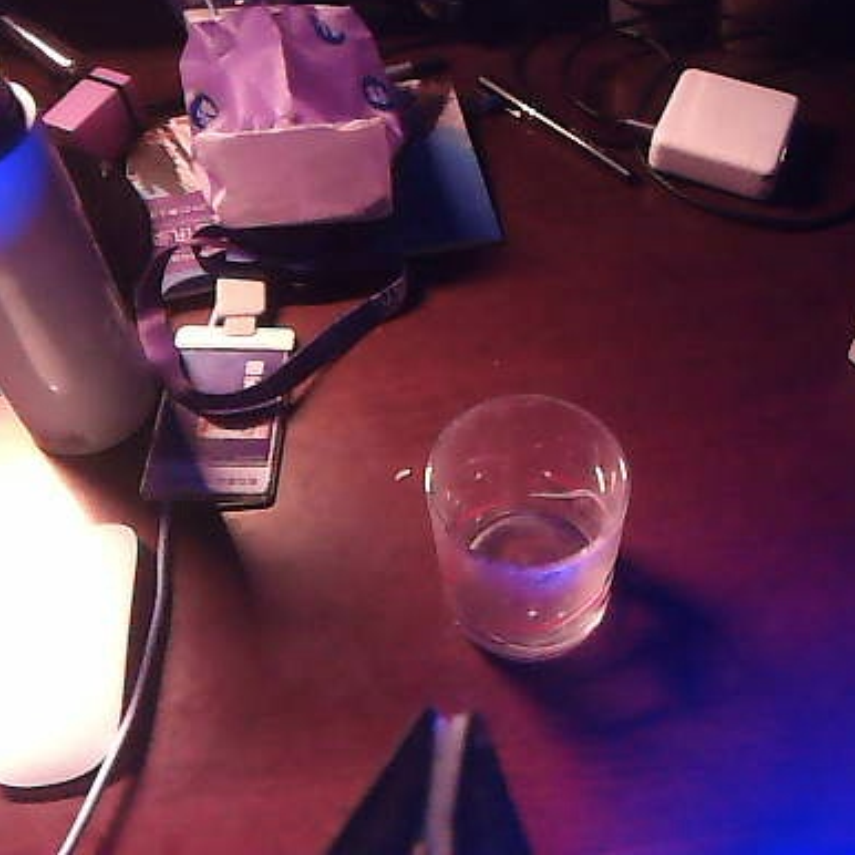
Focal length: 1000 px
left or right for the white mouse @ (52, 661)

left

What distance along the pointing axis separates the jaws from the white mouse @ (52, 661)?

about 23.1 cm

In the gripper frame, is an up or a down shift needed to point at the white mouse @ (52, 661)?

down

